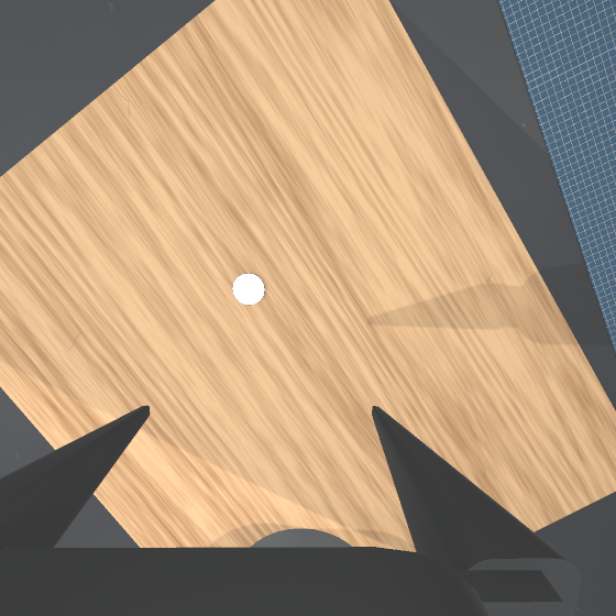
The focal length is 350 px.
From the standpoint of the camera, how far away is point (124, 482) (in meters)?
0.254

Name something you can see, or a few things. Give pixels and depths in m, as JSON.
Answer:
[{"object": "coin", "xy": [249, 288], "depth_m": 0.222}]

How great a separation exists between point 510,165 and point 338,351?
152mm

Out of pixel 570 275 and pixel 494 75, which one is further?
pixel 570 275

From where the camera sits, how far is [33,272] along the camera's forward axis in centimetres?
22.6

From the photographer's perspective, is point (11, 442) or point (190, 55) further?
point (11, 442)

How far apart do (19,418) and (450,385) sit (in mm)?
299

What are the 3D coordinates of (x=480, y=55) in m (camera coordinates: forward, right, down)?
(0.196, 0.096, -0.141)

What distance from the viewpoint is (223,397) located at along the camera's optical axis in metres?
0.239

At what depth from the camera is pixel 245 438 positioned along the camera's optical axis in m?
0.244

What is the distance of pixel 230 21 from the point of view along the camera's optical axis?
7.68 inches

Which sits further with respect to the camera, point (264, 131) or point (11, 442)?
point (11, 442)

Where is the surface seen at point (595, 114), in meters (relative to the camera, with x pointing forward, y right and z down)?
(1.051, 0.861, -0.578)

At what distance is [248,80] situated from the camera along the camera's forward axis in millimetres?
201

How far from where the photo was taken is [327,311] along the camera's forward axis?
225mm

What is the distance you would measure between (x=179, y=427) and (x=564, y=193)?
1.308 meters

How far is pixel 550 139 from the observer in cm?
106.7

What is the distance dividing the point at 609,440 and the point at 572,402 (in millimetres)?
40
